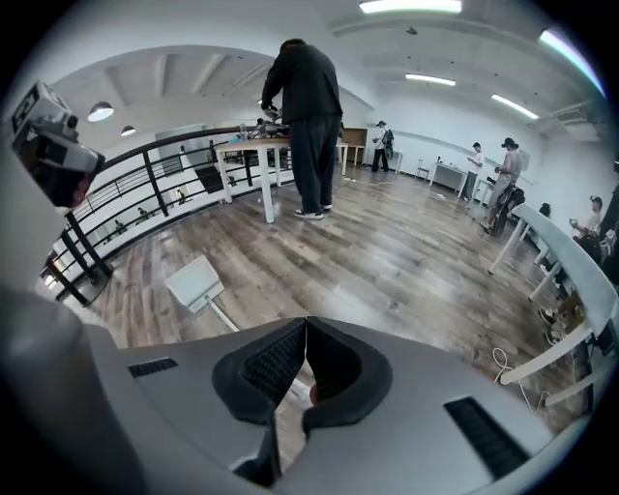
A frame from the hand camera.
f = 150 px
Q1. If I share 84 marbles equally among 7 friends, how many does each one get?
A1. Each friend gets 12 marbles.

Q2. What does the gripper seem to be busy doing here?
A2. It seems to be holding the handle of a dustpan-like tool just above the wooden floor, perhaps for cleaning up.

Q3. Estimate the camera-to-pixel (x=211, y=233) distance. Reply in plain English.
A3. 1258 mm or so.

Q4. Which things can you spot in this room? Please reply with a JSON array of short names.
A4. ["gripper", "people", "tables", "black railing", "ceiling lights", "wood-look floor", "white flat-headed tool with a handle", "white cable"]

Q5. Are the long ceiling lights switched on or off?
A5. Switched on

